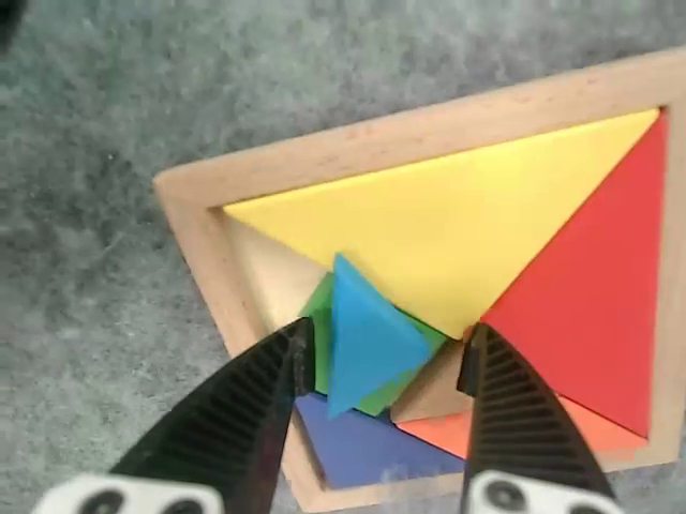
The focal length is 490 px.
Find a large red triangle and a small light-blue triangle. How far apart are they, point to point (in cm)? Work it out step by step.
Large red triangle: at (583, 278), depth: about 11.9 cm
Small light-blue triangle: at (362, 337), depth: about 11.7 cm
Gap in the image plane: about 5.6 cm
Depth gap = 11.9 - 11.7 = 0.2 cm
Straight-line distance = sqrt(gap in the image plane^2 + depth gap^2) = sqrt(5.6^2 + 0.2^2) = 5.6 cm
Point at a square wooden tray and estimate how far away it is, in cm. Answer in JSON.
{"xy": [323, 160], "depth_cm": 10.8}
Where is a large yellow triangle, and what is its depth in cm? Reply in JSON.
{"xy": [450, 229], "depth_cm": 11.4}
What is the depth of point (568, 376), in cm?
13.3
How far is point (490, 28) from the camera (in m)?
0.102
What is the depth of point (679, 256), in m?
0.115
